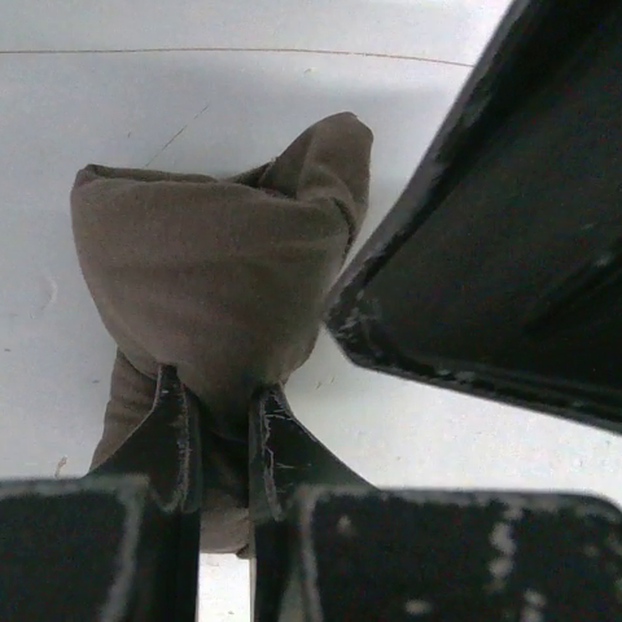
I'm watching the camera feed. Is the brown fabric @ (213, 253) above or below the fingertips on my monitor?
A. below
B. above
B
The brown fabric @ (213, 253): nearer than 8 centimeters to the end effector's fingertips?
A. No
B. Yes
B
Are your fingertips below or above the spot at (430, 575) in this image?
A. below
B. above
B
